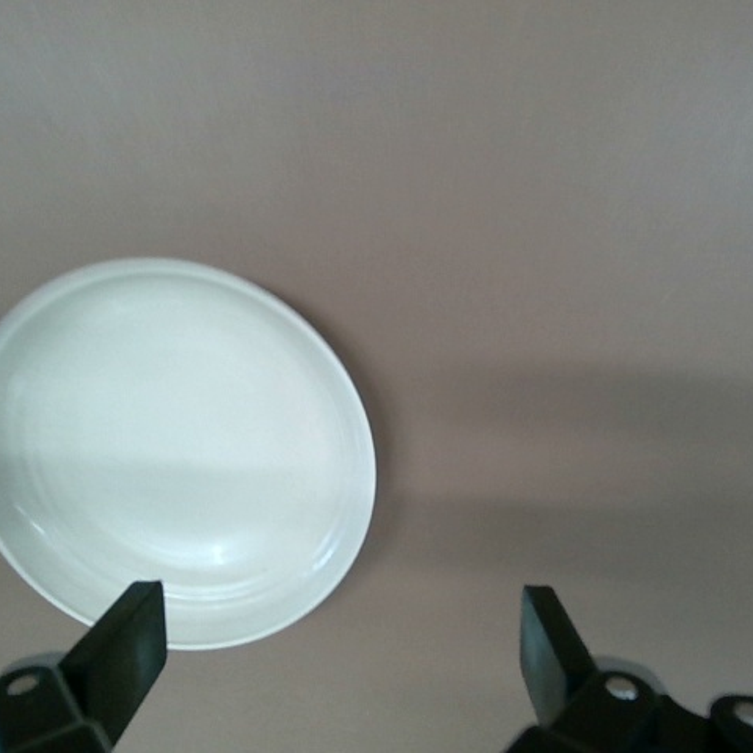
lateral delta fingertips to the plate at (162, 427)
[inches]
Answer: Left by 4.1 inches
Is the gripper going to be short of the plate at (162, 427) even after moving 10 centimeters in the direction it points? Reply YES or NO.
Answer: YES
